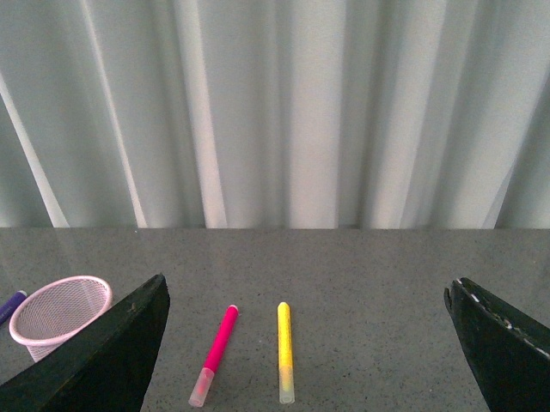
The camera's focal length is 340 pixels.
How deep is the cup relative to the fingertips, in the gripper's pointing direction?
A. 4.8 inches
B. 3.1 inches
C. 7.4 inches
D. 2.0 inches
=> C. 7.4 inches
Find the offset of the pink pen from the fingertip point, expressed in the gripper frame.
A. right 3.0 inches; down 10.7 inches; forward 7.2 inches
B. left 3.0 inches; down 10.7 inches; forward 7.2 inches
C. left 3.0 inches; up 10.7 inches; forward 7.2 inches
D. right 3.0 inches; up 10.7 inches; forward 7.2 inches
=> B. left 3.0 inches; down 10.7 inches; forward 7.2 inches
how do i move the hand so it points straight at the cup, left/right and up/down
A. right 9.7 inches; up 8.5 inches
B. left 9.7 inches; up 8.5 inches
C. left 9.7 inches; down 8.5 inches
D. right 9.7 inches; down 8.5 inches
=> C. left 9.7 inches; down 8.5 inches
